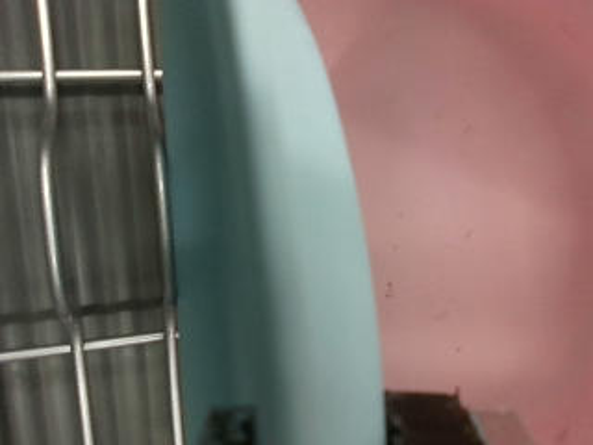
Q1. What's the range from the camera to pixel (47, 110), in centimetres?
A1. 17.4 centimetres

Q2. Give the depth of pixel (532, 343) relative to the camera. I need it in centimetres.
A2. 13.6 centimetres

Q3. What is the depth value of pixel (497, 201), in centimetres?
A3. 13.7 centimetres

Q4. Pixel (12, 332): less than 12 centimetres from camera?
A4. Nope

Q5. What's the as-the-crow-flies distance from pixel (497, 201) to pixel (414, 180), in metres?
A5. 0.025 metres

